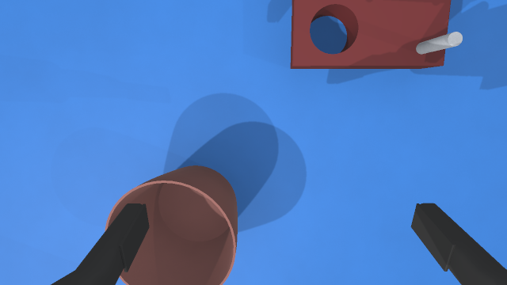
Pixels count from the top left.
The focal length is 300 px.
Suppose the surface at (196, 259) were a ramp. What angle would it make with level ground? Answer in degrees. 82
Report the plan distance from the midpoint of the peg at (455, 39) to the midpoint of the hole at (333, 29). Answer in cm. 5.1
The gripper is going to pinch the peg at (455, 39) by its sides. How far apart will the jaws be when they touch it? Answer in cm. 0.7
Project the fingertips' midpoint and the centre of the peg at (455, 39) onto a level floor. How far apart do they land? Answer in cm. 10.5
